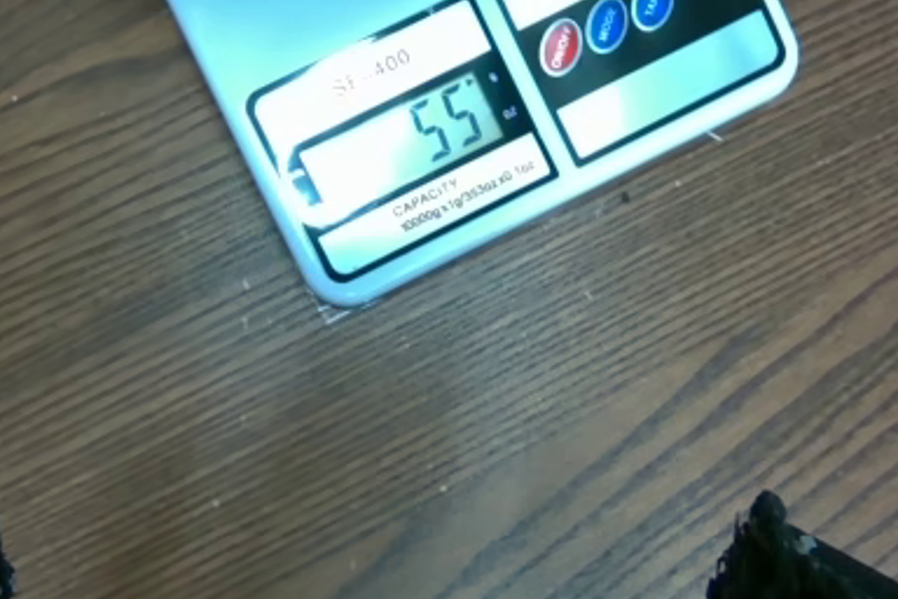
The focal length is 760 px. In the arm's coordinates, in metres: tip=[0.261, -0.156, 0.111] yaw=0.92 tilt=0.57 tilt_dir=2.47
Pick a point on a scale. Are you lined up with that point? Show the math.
Scale: pixel (478, 26)
Where the gripper would land: (368, 453)
Error right in the picture ≈ 0.028 m
Error up in the picture ≈ 0.115 m
Picture right, in the arm's axes = (cos(yaw), sin(yaw)) = (cos(0.92), sin(0.92)) = (0.606, 0.796)
Picture up, in the arm's axes = (-sin(yaw), cos(yaw)) = (-0.796, 0.606)
Move = error right × picture right + error up × picture up = 0.028 × (0.606, 0.796) + 0.115 × (-0.796, 0.606) = (-0.075, 0.092) m
Goal = tip + move = (0.261, -0.156) + (-0.075, 0.092) = (0.186, -0.064) m
Length of the move = √((-0.075)² + 0.092²) = 0.119 m
Lined up (within 0.02 m)? 0.119 ≥ 0.02, so no
